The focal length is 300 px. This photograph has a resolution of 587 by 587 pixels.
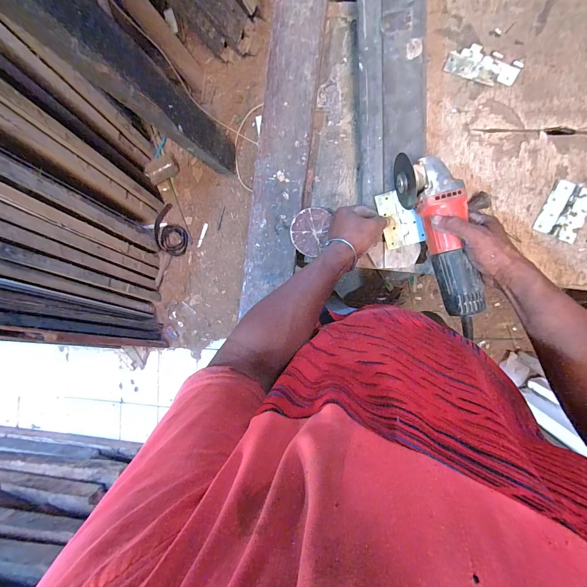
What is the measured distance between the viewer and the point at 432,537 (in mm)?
134

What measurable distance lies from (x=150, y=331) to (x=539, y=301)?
1.321m

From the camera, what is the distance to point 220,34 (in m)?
1.108

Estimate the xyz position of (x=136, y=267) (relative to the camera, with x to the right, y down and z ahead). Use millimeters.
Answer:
(-652, -107, 1226)

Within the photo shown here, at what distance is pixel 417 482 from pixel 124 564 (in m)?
0.152

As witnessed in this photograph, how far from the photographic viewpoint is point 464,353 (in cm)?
31.6

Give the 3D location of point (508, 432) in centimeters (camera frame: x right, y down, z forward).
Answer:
(14.2, 9.2, 19.5)

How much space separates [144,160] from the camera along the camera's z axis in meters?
1.284

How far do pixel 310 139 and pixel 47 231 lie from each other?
77.9cm

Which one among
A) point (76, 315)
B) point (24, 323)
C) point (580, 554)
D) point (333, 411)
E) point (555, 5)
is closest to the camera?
point (580, 554)

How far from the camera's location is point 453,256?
432mm

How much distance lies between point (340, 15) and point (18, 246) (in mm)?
931

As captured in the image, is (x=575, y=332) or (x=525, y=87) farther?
(x=525, y=87)

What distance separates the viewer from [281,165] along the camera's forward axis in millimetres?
575

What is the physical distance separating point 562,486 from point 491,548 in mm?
92

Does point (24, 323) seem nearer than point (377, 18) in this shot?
No

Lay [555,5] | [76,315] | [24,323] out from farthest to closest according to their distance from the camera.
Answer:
1. [76,315]
2. [24,323]
3. [555,5]

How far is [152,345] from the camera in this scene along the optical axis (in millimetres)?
1392

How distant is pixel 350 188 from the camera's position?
590mm

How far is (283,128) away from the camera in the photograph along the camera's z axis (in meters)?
0.572

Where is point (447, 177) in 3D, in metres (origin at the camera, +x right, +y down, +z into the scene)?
(0.222, -0.168, 0.428)

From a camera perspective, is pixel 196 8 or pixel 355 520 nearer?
pixel 355 520

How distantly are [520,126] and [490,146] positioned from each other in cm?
5.9
